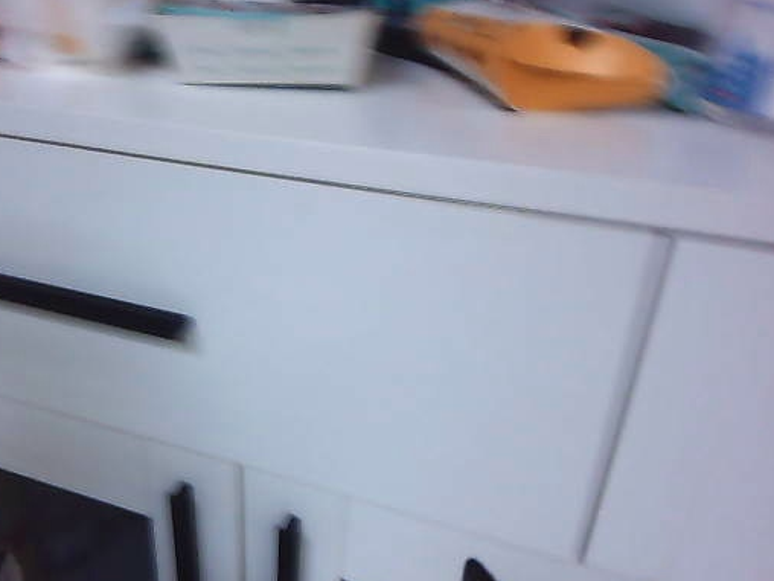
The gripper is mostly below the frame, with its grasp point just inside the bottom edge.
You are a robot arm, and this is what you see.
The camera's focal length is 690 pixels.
[request] The drawer handle seen at <119, 314> left of the gripper?
[reply] Yep.
[request] Report the distance the drawer handle seen at <119, 314> lies ahead of the fingertips along the gripper's heading. Report lengths in centimetres.
[reply] 26.9cm.
